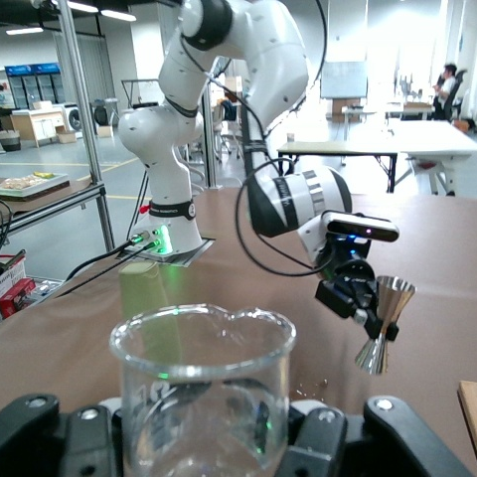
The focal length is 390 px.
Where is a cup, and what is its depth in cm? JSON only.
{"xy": [206, 368], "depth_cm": 10.8}
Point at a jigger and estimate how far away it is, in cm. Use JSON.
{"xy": [396, 290], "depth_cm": 49.7}
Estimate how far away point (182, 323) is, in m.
0.145
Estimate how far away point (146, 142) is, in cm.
90.6
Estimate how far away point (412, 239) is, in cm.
111.4
